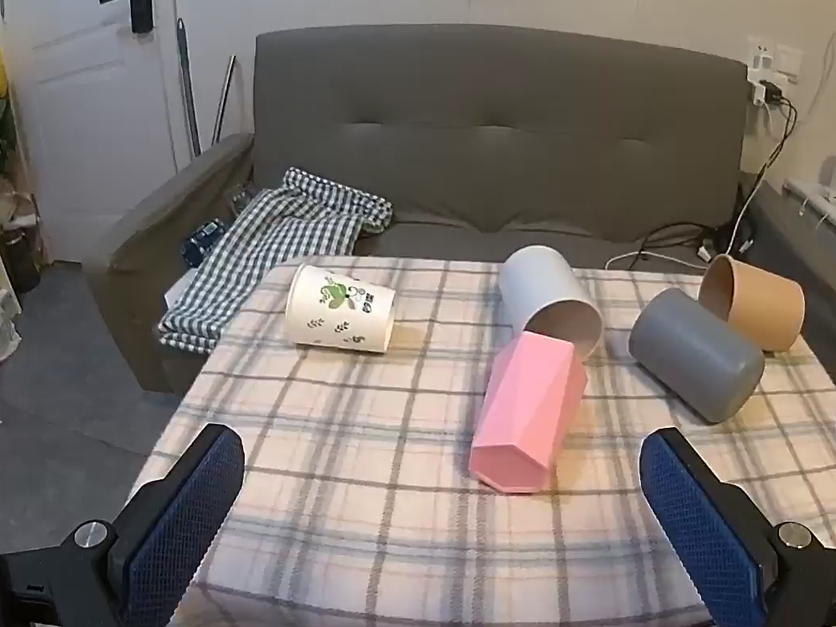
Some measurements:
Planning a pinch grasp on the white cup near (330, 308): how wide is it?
0.058 meters
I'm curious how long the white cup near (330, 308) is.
0.085 meters
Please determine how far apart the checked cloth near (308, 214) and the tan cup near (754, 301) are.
0.854 meters
